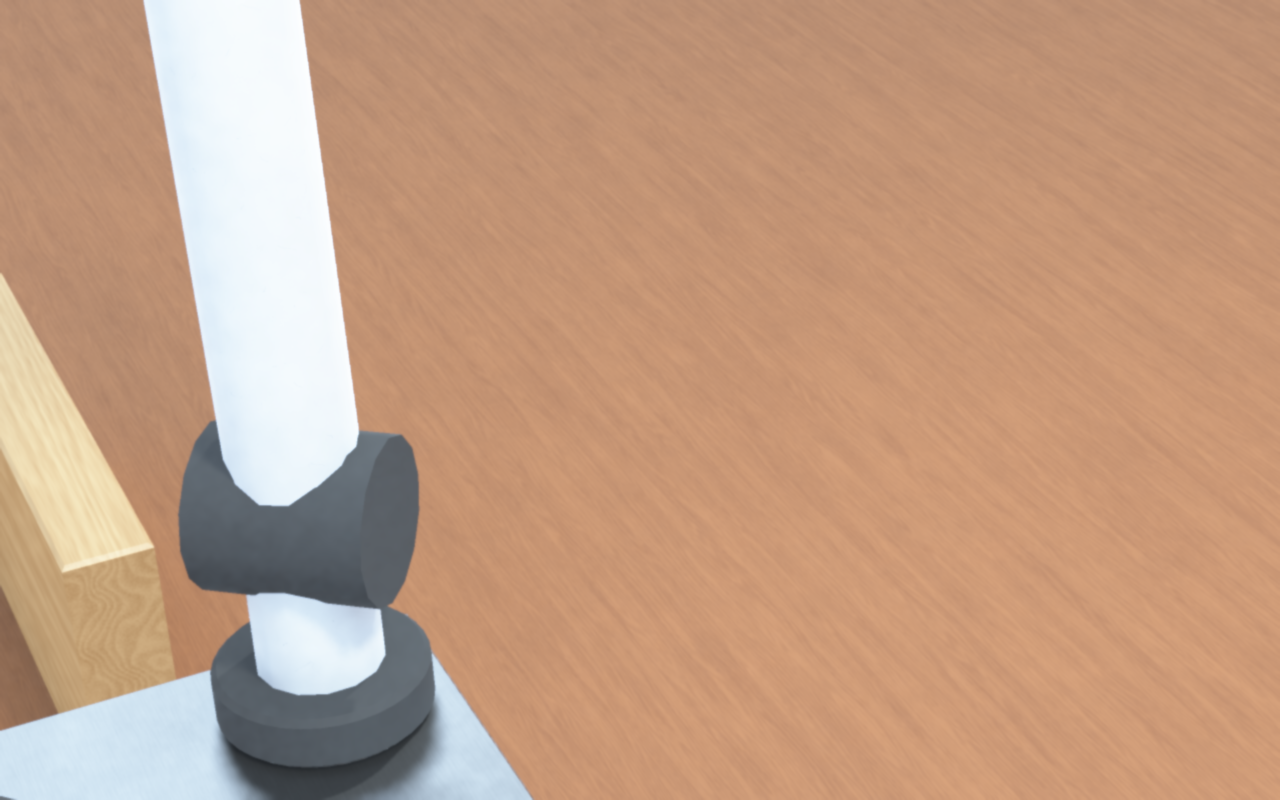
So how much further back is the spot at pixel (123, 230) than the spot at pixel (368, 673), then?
2.01 m

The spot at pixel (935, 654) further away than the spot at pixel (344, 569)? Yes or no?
yes

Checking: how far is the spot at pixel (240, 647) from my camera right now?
1.60 m

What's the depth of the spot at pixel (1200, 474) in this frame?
2.93 m

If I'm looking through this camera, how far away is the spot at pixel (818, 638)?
2.69 m

